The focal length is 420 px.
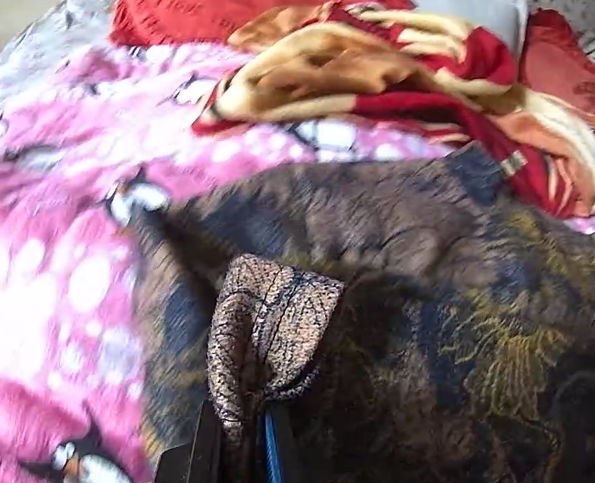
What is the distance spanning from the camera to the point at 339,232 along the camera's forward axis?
0.597ft

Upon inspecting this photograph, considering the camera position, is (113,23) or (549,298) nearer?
(549,298)

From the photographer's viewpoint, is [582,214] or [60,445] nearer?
[60,445]

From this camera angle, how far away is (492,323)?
6.93 inches

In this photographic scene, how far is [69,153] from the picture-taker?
0.837 ft

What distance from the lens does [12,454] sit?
0.120 metres

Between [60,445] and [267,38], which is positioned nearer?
[60,445]

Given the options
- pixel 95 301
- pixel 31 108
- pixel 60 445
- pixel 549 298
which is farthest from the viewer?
pixel 31 108

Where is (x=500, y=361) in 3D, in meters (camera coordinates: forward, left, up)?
(0.168, -0.092, -0.049)

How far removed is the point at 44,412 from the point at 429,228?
0.188m

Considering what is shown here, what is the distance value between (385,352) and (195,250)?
0.084 m

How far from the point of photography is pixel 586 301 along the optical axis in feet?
0.667

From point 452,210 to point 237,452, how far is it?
0.162m

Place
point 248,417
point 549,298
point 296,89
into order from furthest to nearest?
point 296,89 → point 549,298 → point 248,417

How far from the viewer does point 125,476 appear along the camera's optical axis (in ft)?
0.432

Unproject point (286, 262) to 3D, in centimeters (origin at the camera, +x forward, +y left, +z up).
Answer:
(17.3, 0.5, -0.9)

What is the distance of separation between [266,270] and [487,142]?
8.76 inches

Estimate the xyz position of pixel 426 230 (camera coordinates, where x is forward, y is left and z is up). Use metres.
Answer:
(0.194, -0.061, 0.007)

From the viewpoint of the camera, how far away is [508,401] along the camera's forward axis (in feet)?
0.521

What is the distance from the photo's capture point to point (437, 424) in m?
0.150

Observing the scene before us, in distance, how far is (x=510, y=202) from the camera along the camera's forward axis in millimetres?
233

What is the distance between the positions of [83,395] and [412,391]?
0.433ft

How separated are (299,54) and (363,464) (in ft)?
0.797
